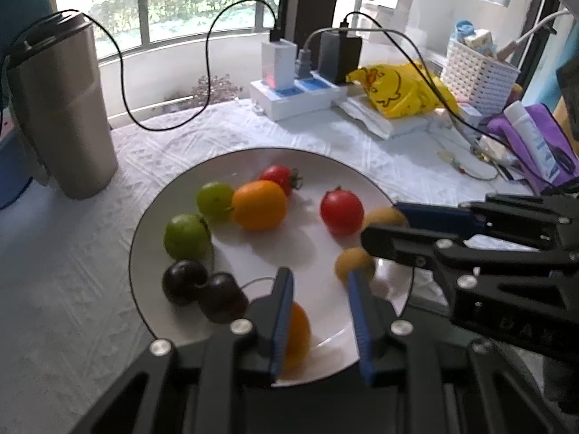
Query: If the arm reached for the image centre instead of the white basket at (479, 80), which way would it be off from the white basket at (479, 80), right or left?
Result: left
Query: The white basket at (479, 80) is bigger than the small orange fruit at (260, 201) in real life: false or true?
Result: true
